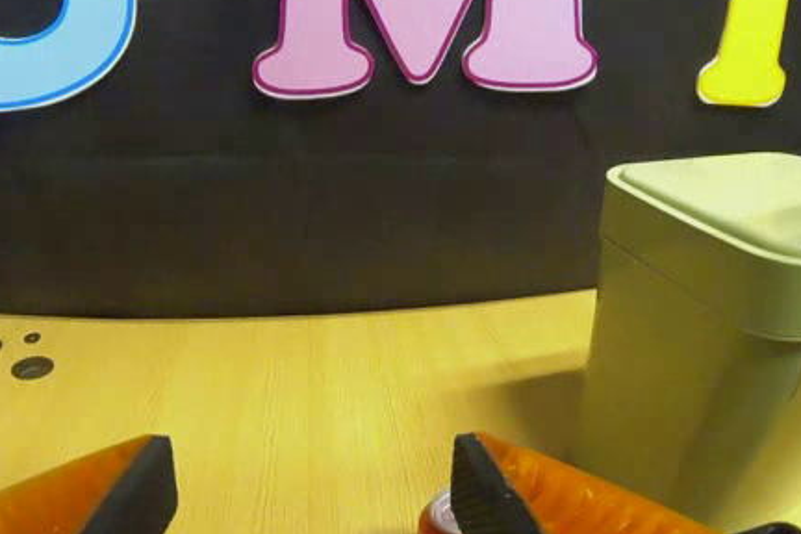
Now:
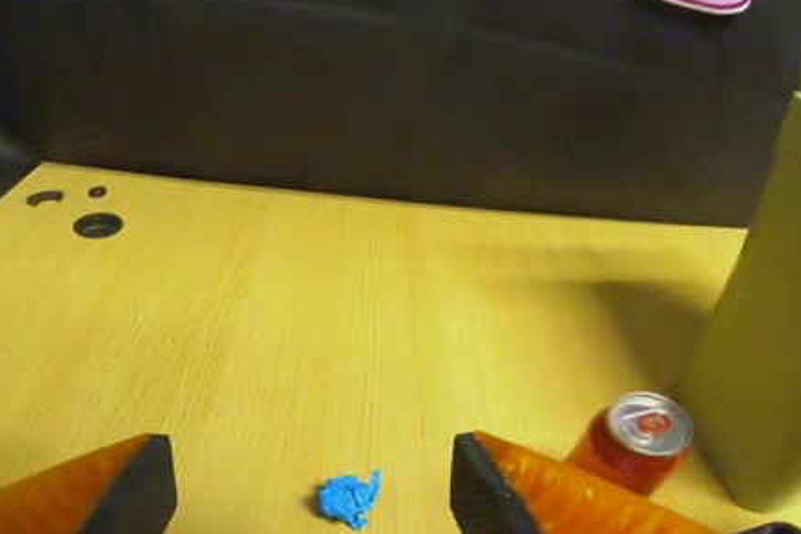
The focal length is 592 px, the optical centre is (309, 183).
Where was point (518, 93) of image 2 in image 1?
[382, 202]
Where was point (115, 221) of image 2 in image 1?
[48, 363]
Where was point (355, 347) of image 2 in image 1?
[254, 457]
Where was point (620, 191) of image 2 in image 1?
[512, 272]
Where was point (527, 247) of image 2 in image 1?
[427, 340]
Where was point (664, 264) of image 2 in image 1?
[571, 332]
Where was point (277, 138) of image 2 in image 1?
[174, 274]
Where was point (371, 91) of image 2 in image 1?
[246, 223]
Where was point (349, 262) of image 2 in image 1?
[253, 379]
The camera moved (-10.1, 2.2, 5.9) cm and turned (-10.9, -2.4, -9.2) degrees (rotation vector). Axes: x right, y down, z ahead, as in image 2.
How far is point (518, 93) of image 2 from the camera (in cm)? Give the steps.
Same point in image 1: (382, 202)
Lens distortion: too large to triangulate
Depth by eye ≈ 56.9 cm
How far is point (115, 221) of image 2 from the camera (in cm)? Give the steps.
Same point in image 1: (48, 363)
Lens distortion: too large to triangulate
Depth by eye ≈ 60.4 cm
